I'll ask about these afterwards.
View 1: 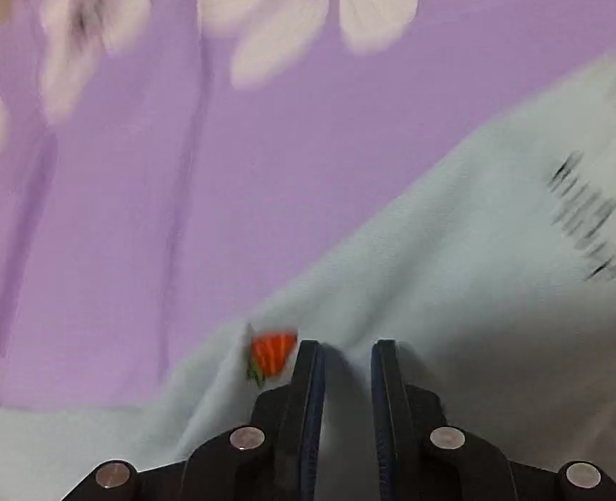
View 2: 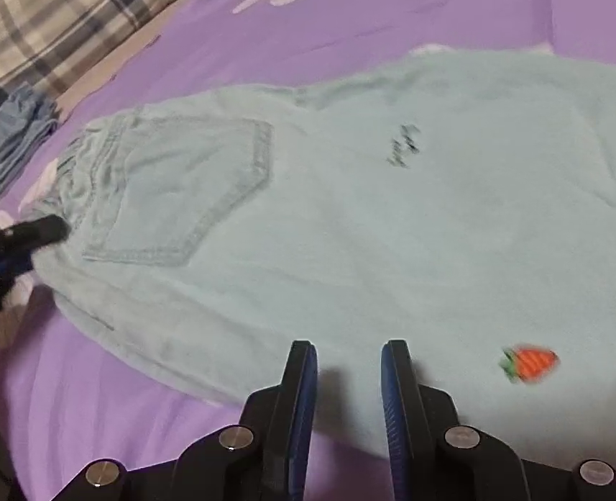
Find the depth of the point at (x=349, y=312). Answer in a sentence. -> From where the picture was taken, the point at (x=349, y=312) is about 16.7 centimeters away.
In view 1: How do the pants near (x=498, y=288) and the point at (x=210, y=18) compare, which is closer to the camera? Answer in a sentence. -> When the pants near (x=498, y=288) and the point at (x=210, y=18) are compared by distance to the camera, the closer is the pants near (x=498, y=288).
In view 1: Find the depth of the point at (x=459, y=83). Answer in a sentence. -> The point at (x=459, y=83) has a depth from the camera of 18.4 centimeters.
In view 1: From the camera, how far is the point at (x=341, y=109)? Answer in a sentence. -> The picture puts the point at (x=341, y=109) at a depth of 20.7 centimeters.
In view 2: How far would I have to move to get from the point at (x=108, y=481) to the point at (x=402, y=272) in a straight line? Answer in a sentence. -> From the point at (x=108, y=481) to the point at (x=402, y=272) it is 13.2 centimeters.
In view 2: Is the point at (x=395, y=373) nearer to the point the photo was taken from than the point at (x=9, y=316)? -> Yep.
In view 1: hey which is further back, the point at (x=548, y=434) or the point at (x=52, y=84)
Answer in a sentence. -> When the point at (x=548, y=434) and the point at (x=52, y=84) are compared by camera distance, the farther is the point at (x=52, y=84).
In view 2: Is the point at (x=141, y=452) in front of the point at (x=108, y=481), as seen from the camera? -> Nope.
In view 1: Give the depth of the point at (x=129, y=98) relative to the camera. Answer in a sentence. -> From the lens, the point at (x=129, y=98) is about 30.1 centimeters away.
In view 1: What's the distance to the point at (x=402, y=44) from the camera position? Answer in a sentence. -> The estimated depth of the point at (x=402, y=44) from the camera is 21.4 centimeters.
